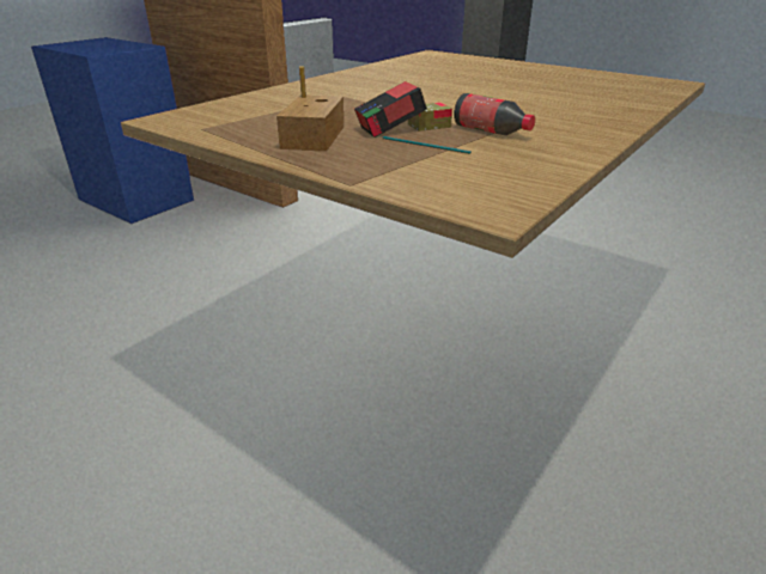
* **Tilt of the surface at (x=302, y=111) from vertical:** 89 degrees
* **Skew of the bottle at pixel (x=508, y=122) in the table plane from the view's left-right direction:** 41 degrees
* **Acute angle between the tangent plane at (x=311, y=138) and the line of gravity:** 0 degrees
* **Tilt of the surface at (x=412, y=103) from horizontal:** 90 degrees
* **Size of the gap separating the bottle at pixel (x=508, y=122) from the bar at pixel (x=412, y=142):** 11 centimeters
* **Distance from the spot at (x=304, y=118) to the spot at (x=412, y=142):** 21 centimeters
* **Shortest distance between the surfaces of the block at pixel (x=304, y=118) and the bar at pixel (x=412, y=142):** 9 centimeters
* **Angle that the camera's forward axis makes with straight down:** 58 degrees
